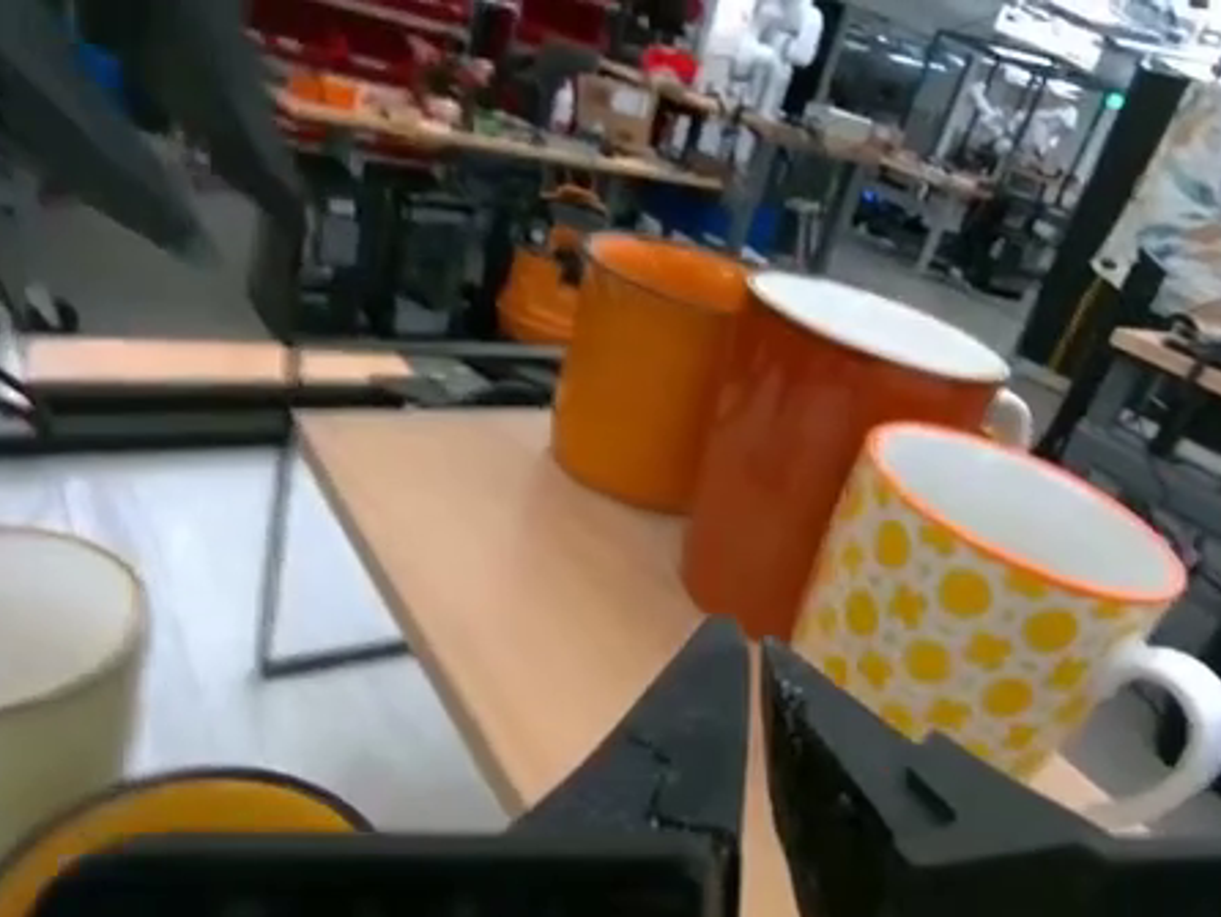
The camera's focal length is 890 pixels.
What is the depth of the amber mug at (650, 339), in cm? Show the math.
Actual size: about 12.2 cm
Opposite edges: (615, 498), (672, 241)
Size in pixels = sqrt((672 - 615)^2 + (498 - 241)^2) = 263 px
Depth = focal length * actual size / size in pixels = 890 * 12.2 / 263 = 41.3 cm
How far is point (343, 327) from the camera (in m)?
2.846
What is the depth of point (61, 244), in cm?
281.7
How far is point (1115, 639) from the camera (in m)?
0.207
